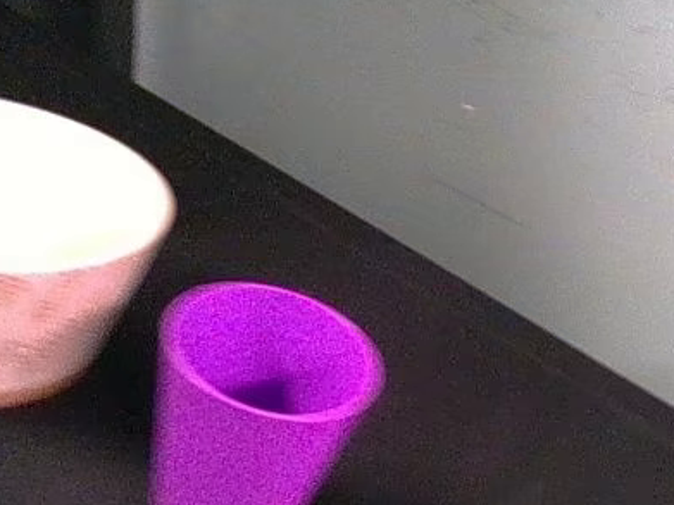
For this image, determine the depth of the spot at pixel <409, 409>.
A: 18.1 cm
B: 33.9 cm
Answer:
B
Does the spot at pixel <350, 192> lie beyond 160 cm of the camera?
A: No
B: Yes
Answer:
A
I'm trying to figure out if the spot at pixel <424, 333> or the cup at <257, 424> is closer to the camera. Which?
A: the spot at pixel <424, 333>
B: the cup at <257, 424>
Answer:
B
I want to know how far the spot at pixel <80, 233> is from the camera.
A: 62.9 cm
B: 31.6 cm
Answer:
B
